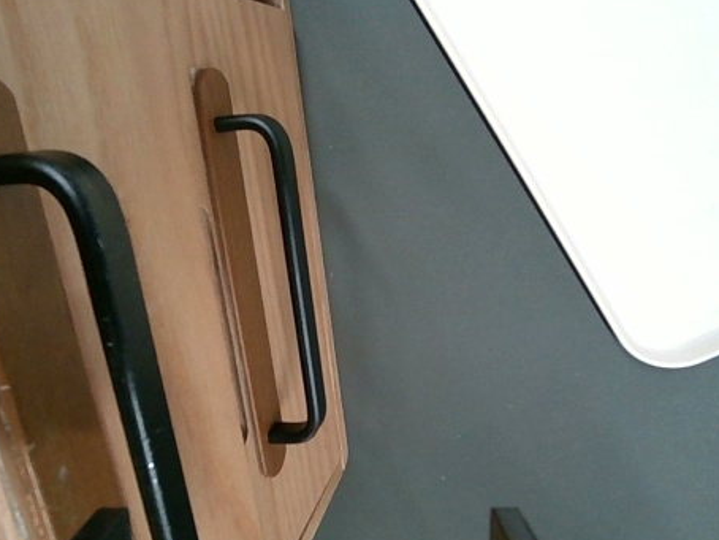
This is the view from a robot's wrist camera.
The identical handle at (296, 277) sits 11.6 in from the camera.
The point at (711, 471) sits 15.9 in from the camera.
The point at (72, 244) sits 6.8 in from the camera.
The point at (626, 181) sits 14.5 in from the camera.
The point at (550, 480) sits 17.1 in from the camera.
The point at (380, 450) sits 18.3 in from the camera.
